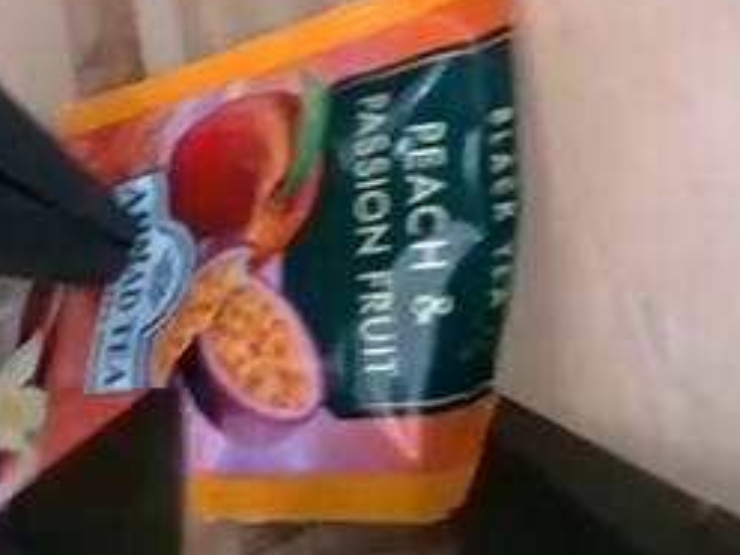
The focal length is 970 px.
How far would I have to move to get from the spot at x=493, y=267 to the spot at x=308, y=547 in a straight line? Give it in mm. Digits only. -> 37
What is the distance between the camera and the spot at x=22, y=52? Give it in mm. Digits only. -> 131
Report the point-to-point distance between the spot at x=22, y=93 and the spot at x=120, y=398. Give it in mm. Digits only. -> 48
How far back from the lens is the spot at x=475, y=353? Give it in mm. Digits only. -> 96
is the spot at x=22, y=93 more distant from the lens than the spot at x=308, y=547
Return a boolean. -> true
Now determine: the spot at x=120, y=398 or the spot at x=699, y=284, which is farther from the camera? -> spot at x=120, y=398
depth of the spot at x=493, y=267
Give it in mm. Digits only. -> 96
